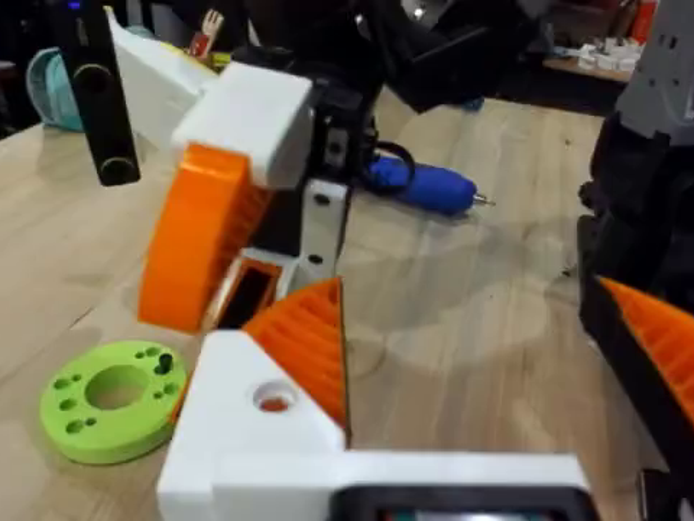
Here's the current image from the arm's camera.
Depth reading at the white holder at (262, 420), in cm? Roughly is fine. Answer in JSON.
Answer:
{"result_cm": 10}
Length of the straight line joining point (378, 115) and point (311, 322), in cm? Roughly is fine. Answer in JSON.
Answer:
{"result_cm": 75}
In this picture, how far from the camera is point (365, 29), in cm? Roughly is fine. Answer in JSON.
Answer:
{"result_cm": 30}
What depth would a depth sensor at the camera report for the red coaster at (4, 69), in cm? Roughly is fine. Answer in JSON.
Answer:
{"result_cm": null}
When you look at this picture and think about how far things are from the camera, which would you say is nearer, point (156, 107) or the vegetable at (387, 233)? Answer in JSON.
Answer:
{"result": null}
